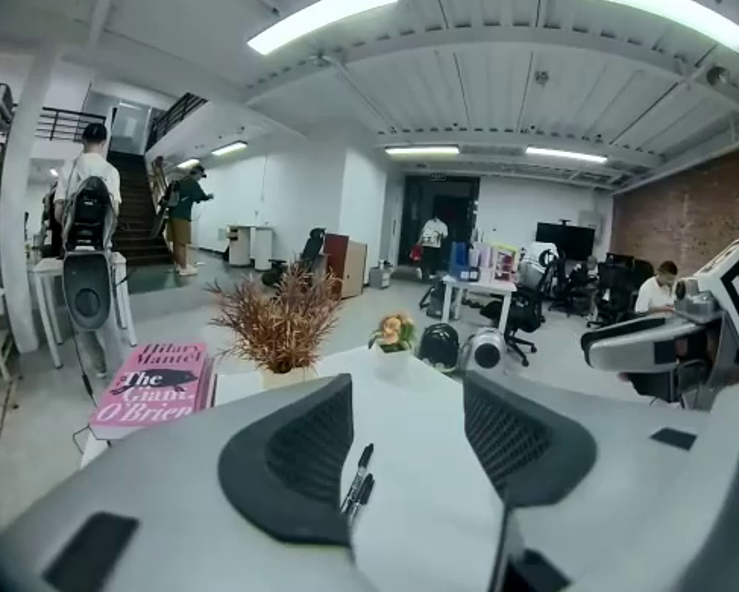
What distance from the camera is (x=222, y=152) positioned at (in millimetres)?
3674

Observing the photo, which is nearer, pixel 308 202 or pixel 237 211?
pixel 308 202

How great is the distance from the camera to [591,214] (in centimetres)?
305.0

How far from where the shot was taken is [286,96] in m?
2.309

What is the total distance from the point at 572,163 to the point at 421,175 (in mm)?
2990

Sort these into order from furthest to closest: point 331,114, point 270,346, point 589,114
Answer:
1. point 331,114
2. point 589,114
3. point 270,346

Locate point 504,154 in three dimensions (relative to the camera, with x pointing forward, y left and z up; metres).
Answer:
(3.085, -2.323, 2.476)

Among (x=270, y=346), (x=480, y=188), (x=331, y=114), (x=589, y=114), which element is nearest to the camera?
(x=270, y=346)

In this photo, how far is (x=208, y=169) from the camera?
14.375 ft

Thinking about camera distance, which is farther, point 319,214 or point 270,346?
point 319,214

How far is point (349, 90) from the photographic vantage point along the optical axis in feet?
7.043

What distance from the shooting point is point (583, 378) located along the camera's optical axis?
1.491 meters

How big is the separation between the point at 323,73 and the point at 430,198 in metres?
3.220

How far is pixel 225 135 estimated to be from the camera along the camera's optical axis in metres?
3.511

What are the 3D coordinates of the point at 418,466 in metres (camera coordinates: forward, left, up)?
(0.303, -0.063, -0.259)

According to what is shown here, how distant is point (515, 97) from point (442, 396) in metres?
3.100

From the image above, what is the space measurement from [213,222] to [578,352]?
6624mm

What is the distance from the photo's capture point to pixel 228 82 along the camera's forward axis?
75.99 inches

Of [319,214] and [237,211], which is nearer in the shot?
[319,214]

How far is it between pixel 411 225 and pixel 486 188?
1.750 m

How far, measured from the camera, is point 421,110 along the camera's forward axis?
2.426m

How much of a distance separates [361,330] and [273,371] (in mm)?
2137

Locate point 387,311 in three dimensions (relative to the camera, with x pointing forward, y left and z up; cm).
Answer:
(312.7, -24.4, -22.1)
